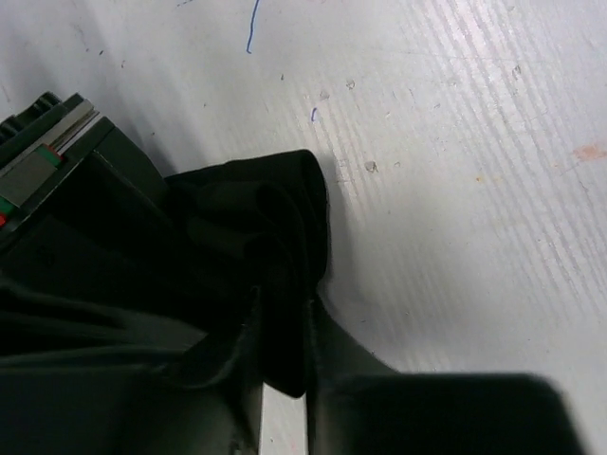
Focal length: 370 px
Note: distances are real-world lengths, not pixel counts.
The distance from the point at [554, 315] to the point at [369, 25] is 12.4 centimetres.
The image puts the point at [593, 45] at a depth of 11.6 centimetres.
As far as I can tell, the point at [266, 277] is 13.5 centimetres from the camera.
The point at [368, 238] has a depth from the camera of 14.6 centimetres.
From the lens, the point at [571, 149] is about 12.2 centimetres away.
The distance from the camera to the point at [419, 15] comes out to 12.9 centimetres.
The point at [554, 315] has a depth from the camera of 13.0 centimetres.
